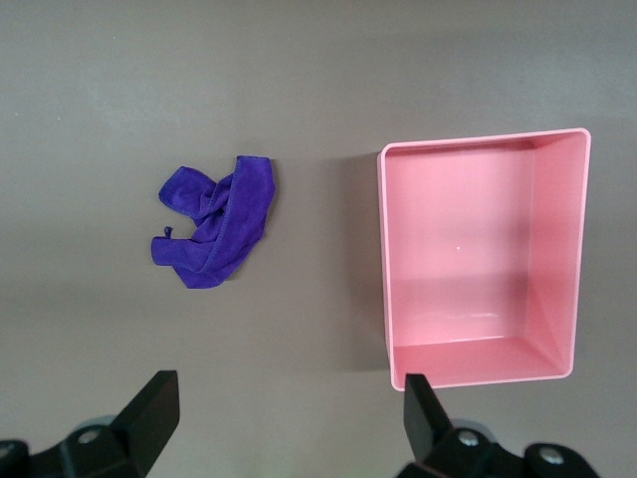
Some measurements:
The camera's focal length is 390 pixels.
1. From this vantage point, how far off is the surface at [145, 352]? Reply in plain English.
The distance between the lens and the surface at [145, 352] is 60.6 cm.
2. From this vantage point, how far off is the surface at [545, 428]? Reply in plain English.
The distance between the lens and the surface at [545, 428] is 64.4 cm.
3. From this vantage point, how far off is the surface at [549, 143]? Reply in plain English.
The distance between the lens and the surface at [549, 143] is 49.8 cm.
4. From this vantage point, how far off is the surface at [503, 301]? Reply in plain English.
The distance between the lens and the surface at [503, 301] is 58.6 cm.
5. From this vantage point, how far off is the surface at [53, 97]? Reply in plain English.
The distance between the lens and the surface at [53, 97] is 51.5 cm.
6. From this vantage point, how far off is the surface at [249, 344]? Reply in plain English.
The distance between the lens and the surface at [249, 344] is 60.4 cm.
